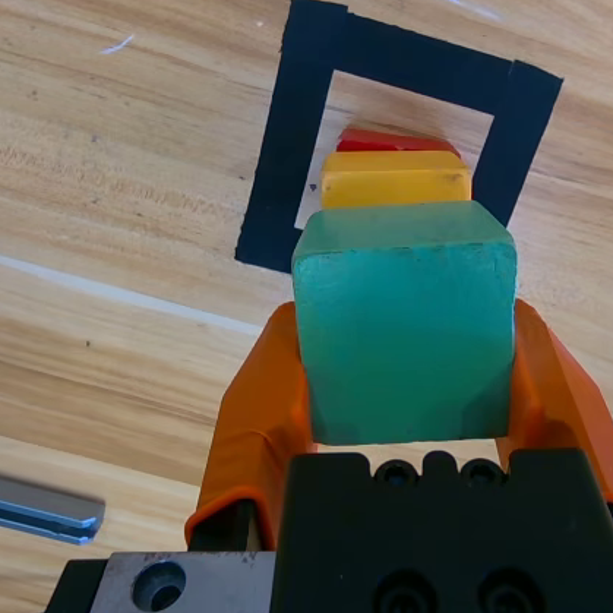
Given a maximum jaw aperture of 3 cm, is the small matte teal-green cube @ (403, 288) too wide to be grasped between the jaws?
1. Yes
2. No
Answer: 1.
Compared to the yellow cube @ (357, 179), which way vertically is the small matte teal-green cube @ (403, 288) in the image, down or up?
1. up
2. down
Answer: 2.
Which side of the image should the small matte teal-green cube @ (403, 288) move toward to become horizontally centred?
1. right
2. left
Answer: 2.
